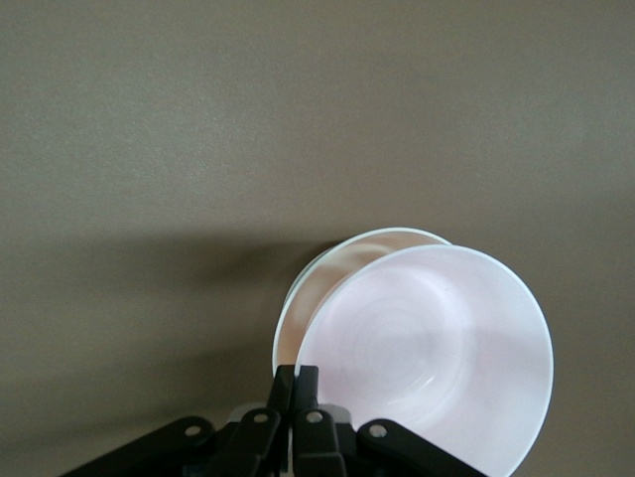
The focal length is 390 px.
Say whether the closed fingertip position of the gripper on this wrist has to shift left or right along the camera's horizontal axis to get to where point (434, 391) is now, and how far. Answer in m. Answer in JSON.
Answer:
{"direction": "right", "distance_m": 0.070}

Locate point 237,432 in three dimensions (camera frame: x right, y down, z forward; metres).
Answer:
(-0.024, 0.054, 0.109)

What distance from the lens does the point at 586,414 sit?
29.0cm

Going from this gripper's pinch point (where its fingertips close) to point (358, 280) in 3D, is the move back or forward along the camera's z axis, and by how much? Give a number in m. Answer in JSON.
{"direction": "forward", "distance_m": 0.029}

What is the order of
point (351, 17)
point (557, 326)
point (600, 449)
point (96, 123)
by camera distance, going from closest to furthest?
point (96, 123)
point (351, 17)
point (557, 326)
point (600, 449)

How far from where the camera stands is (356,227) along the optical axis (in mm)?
222

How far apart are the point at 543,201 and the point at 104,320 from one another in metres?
0.273

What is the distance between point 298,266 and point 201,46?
12.3cm

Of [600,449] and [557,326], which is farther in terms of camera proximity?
[600,449]

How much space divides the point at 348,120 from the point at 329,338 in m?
0.118

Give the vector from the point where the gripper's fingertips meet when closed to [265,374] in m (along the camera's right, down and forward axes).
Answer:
(-0.021, 0.013, 0.055)

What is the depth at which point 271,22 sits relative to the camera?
0.642 feet

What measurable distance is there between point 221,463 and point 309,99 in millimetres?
174

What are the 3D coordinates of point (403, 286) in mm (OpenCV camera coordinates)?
(42, 22, 196)

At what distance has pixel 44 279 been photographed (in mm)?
183

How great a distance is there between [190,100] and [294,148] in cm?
5.7

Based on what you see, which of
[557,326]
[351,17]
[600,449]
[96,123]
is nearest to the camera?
[96,123]

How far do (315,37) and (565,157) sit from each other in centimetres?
18.2

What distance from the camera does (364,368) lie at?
20.0 cm

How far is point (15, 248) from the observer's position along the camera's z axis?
17.8 cm

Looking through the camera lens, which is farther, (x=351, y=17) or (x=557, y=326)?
(x=557, y=326)

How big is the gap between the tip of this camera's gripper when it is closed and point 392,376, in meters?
0.062

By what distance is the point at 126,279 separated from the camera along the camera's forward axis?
0.633ft

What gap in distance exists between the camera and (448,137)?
0.231m

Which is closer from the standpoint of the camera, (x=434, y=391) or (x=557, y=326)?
(x=434, y=391)

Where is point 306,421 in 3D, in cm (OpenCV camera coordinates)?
(-0.4, 5.4, 11.5)

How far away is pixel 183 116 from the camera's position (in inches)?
7.51
